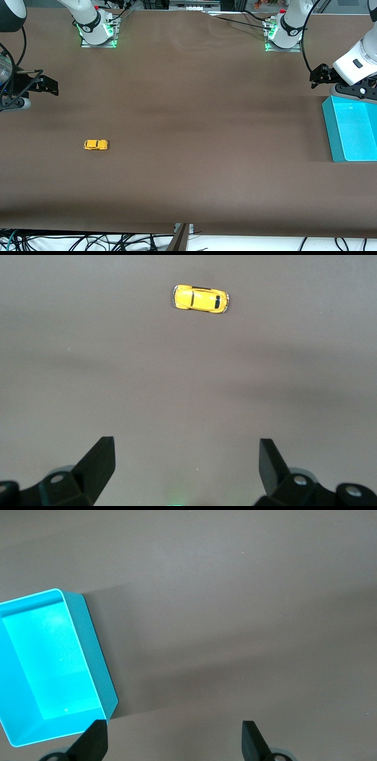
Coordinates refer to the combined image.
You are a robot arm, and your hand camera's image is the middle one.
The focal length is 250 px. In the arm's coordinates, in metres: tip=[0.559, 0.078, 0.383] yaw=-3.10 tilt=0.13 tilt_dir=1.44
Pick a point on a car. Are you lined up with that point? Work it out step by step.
Car: pixel (200, 298)
Going straight down, the gripper lands at: (202, 338)
Offset right in the picture ≈ -0.001 m
Offset up in the picture ≈ 0.086 m
Picture right, in the arm's axes = (cos(yaw), sin(yaw)) = (cos(-3.10), sin(-3.10)) = (-0.999, -0.042)
Picture up, in the arm's axes = (-sin(yaw), cos(yaw)) = (0.042, -0.999)
Move = offset right × picture right + offset up × picture up = -0.001 × (-0.999, -0.042) + 0.086 × (0.042, -0.999) = (0.005, -0.086) m
Target = tip + move = (0.559, 0.078) + (0.005, -0.086) = (0.564, -0.008) m
Distance to move = √(0.005² + (-0.086)²) = 0.086 m
Lined up (within 0.02 m)? 0.086 ≥ 0.02, so no
